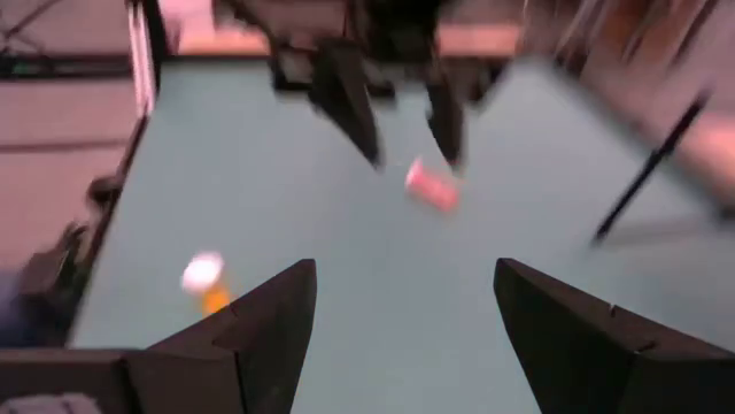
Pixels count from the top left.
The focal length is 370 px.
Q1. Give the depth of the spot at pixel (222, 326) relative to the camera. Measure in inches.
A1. 2.6 in, roughly.

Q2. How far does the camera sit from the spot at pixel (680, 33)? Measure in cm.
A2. The spot at pixel (680, 33) sits about 294.3 cm away.

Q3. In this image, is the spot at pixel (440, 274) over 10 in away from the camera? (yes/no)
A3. Yes.

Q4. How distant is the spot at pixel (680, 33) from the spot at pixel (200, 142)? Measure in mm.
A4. The distance is about 3888 mm.

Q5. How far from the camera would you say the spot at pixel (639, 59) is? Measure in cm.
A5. I'd estimate 309.2 cm.

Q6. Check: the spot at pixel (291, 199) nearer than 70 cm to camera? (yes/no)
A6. Yes.

